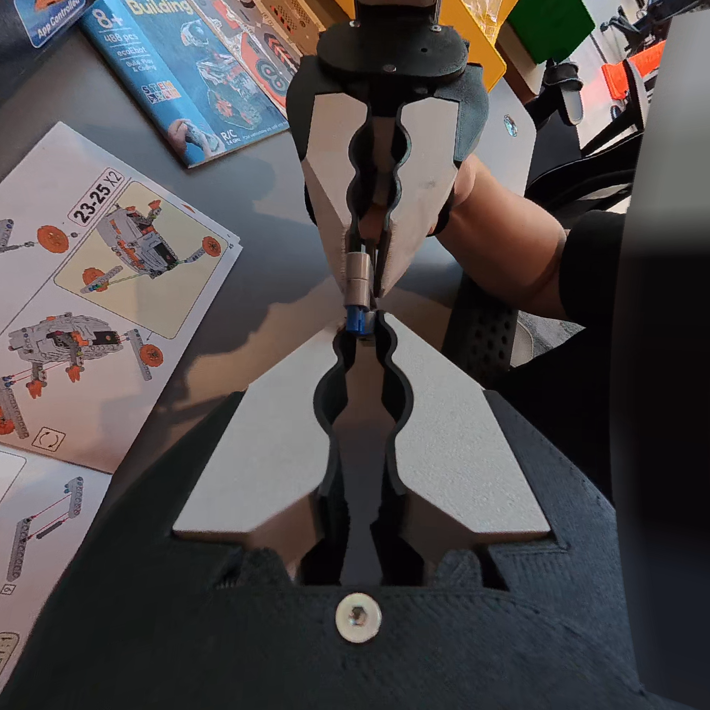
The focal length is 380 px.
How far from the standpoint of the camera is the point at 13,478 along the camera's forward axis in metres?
0.20

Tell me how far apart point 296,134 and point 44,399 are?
0.19m

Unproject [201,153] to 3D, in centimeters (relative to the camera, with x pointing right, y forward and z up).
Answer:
(-11.3, 29.1, 15.1)

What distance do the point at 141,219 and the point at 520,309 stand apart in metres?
0.39

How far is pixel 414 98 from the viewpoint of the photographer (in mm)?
176

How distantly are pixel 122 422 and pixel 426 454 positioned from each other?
217 mm

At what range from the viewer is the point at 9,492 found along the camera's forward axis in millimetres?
196

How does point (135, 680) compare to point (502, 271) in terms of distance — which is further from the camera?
point (502, 271)

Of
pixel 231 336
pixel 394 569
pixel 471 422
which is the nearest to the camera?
pixel 471 422

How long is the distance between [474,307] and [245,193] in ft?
0.88

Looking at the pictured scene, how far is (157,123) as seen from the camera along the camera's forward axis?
27.7 cm

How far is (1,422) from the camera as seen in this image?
206 mm

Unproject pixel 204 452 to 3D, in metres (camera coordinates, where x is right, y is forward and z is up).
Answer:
(-0.030, 0.081, -0.020)

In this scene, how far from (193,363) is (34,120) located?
0.563ft

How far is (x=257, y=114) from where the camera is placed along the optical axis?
32.8cm

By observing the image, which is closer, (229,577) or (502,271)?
(229,577)

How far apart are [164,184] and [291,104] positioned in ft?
0.50

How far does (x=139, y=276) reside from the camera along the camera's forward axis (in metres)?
0.26

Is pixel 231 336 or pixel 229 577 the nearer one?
pixel 229 577

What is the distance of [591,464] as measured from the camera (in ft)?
1.17

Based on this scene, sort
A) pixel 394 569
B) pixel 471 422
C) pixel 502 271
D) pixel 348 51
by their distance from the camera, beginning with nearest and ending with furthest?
pixel 471 422 < pixel 348 51 < pixel 394 569 < pixel 502 271

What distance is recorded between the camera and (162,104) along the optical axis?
280mm

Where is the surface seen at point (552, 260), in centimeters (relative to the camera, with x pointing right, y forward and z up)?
(20.9, 39.2, 9.9)
